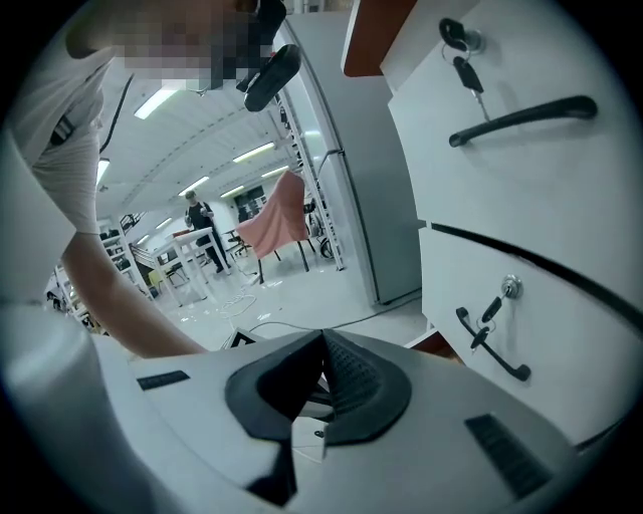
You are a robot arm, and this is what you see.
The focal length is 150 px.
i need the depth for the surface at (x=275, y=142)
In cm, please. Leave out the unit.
332.3
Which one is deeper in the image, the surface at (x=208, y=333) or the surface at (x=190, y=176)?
surface at (x=190, y=176)
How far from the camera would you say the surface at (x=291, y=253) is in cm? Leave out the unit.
209.9
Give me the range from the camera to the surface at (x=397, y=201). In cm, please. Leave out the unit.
53.3
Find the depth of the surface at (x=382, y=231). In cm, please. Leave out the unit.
56.8
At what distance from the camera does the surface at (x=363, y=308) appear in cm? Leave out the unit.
74.0
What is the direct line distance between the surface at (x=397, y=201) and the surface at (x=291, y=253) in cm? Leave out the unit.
173.7
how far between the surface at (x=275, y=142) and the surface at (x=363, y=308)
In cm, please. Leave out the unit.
440.9
